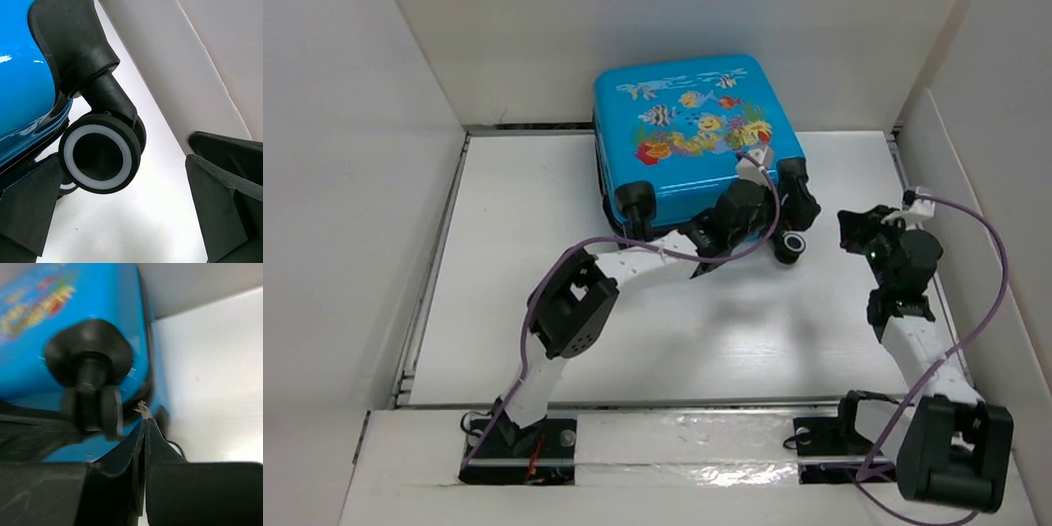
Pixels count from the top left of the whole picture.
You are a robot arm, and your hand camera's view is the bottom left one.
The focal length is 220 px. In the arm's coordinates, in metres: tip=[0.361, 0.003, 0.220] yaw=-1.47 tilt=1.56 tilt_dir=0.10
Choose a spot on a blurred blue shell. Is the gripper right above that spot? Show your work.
Blurred blue shell: pixel (28, 334)
Spot straight below the gripper: (210, 493)
Offset right in the picture ≈ -0.141 m
Offset up in the picture ≈ 0.139 m
Picture right, in the arm's axes = (cos(yaw), sin(yaw)) = (cos(-1.47), sin(-1.47)) = (0.101, -0.995)
Picture up, in the arm's axes = (-sin(yaw), cos(yaw)) = (0.995, 0.101)
Move = offset right × picture right + offset up × picture up = -0.141 × (0.101, -0.995) + 0.139 × (0.995, 0.101) = (0.124, 0.154) m
Goal = tip + move = (0.361, 0.003) + (0.124, 0.154) = (0.485, 0.157) m
Length of the move = √(0.124² + 0.154²) = 0.198 m
Lined up (within 0.02 m)? 0.198 ≥ 0.02, so no
